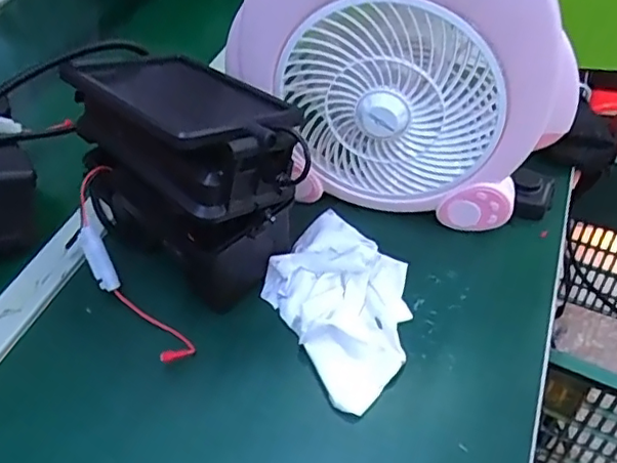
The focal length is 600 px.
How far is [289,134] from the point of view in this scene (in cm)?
41.8

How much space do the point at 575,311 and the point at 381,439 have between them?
0.94 m

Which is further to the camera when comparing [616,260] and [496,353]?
[616,260]

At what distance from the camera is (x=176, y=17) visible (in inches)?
42.63

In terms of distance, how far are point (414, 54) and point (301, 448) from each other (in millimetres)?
296

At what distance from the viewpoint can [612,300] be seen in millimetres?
1189

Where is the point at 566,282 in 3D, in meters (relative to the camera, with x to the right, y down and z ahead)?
(0.513, 0.101, 1.194)

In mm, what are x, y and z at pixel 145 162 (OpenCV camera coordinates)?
(-120, -51, 441)

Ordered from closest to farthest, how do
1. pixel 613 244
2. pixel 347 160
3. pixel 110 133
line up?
pixel 110 133
pixel 347 160
pixel 613 244

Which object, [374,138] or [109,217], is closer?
[374,138]

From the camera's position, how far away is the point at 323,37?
0.46m

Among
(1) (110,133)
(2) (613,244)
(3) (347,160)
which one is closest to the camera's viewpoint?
(1) (110,133)

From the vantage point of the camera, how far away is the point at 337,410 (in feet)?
1.43

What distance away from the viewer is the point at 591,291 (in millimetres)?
1195

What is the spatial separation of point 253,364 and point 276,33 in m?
0.26

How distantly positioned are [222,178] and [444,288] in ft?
0.70

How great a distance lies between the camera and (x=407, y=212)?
1.811 ft

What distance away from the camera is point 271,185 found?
44.3 centimetres

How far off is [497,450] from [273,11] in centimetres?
36.2

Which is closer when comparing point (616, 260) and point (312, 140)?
point (312, 140)

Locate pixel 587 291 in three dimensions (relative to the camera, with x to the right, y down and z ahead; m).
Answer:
(0.557, 0.120, 1.197)

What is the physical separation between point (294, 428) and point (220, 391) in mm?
65

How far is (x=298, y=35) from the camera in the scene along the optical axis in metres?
0.47
